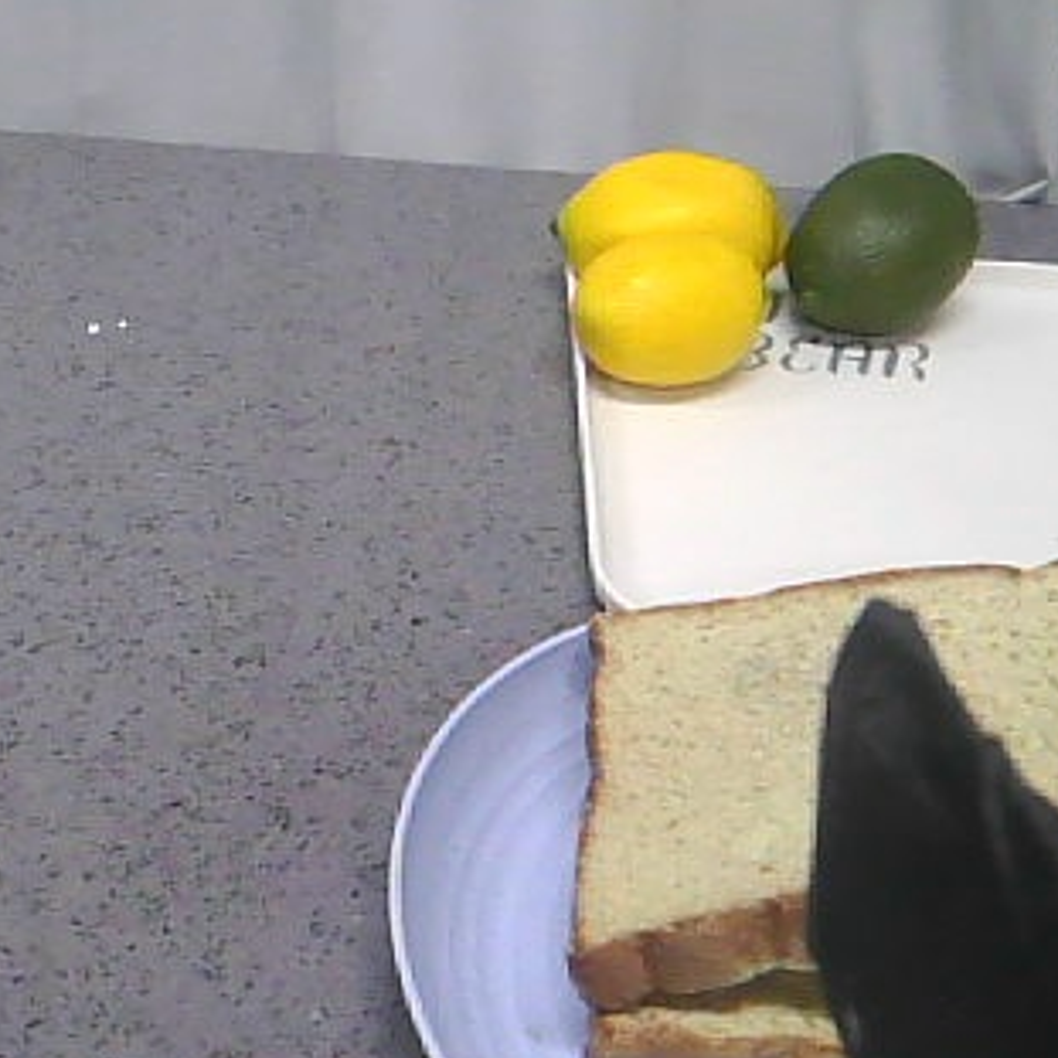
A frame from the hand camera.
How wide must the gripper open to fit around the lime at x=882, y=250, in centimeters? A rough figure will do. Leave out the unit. 8
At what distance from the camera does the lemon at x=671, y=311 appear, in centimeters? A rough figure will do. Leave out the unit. 59
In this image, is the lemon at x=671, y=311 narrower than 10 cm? Yes
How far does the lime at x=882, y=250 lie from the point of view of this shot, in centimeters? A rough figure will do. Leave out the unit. 63
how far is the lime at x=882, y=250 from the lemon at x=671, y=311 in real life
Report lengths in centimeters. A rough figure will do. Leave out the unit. 10
